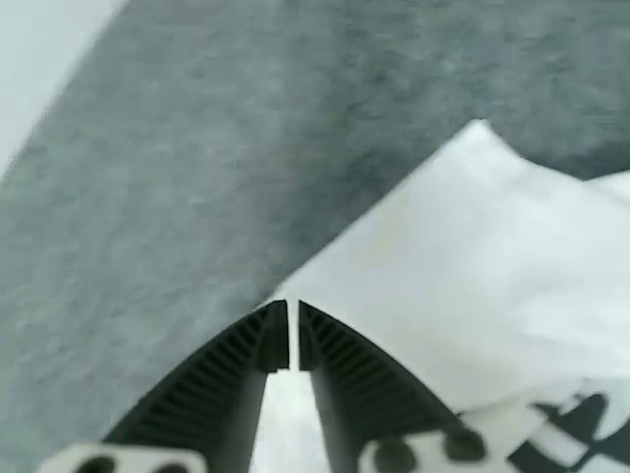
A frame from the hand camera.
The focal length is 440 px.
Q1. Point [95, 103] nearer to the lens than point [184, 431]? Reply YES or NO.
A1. NO

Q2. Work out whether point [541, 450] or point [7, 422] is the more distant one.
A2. point [7, 422]

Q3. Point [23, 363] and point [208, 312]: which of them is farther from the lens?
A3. point [23, 363]

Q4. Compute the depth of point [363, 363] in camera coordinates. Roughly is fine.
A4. 102 mm

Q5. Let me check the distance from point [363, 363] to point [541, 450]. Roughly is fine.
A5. 104 mm

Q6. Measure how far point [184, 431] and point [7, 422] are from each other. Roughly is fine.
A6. 224 mm

